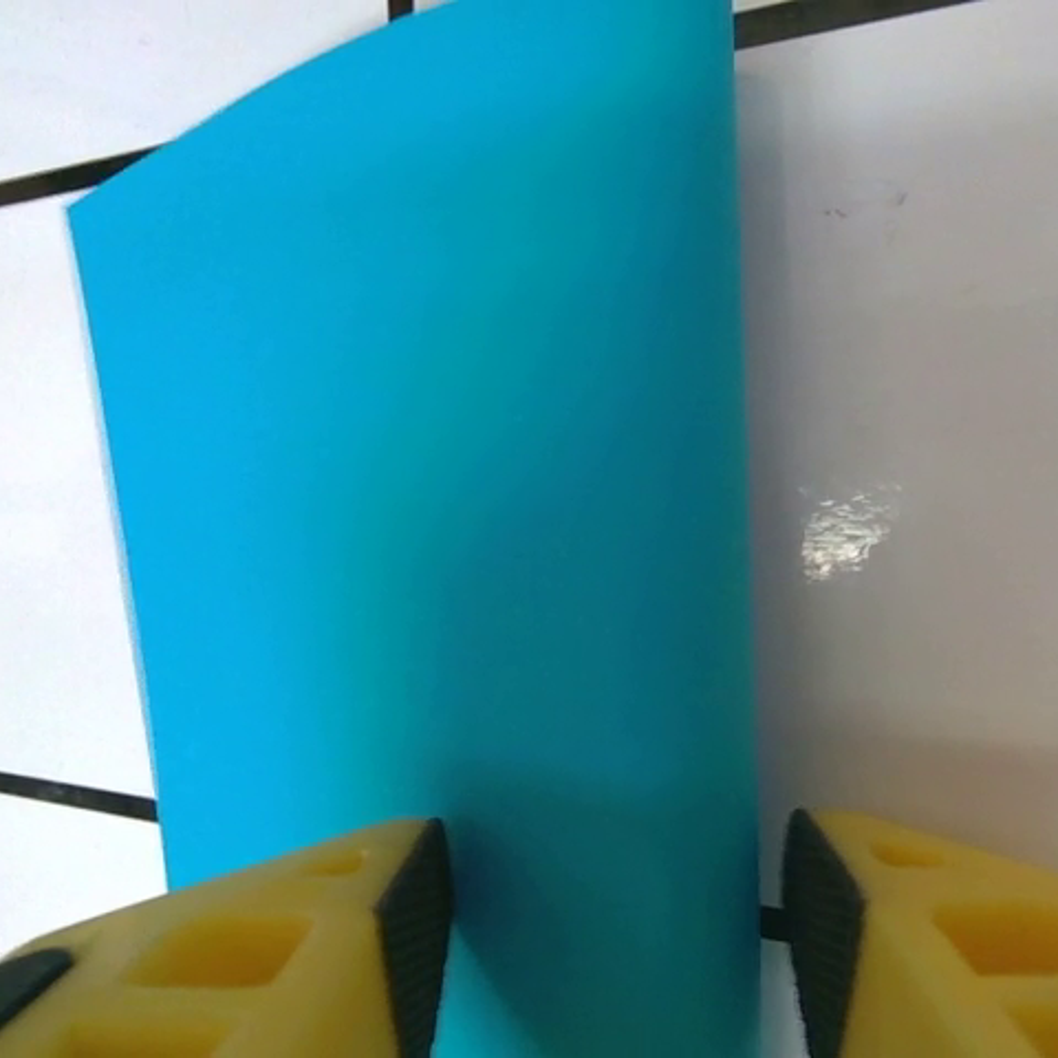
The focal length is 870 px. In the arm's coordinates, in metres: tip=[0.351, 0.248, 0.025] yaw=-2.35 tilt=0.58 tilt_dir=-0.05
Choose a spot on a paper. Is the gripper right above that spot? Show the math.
Paper: pixel (424, 441)
Spot straight below the gripper: (618, 859)
Error right in the picture ~ -0.021 m
Error up in the picture ~ 0.045 m
Picture right, in the arm's axes = (cos(yaw), sin(yaw)) = (cos(-2.35), sin(-2.35)) = (-0.703, -0.711)
Picture up, in the arm's axes = (-sin(yaw), cos(yaw)) = (0.711, -0.703)
Move = error right * picture right + error up * picture up = -0.021 * (-0.703, -0.711) + 0.045 * (0.711, -0.703) = (0.047, -0.017) m
New position = tip + move = (0.351, 0.248) + (0.047, -0.017) = (0.398, 0.231) m
Length of the move = sqrt(0.047**2 + (-0.017)**2) = 0.050 m
Lined up (within 0.02 m)? 0.050 >= 0.02, so no
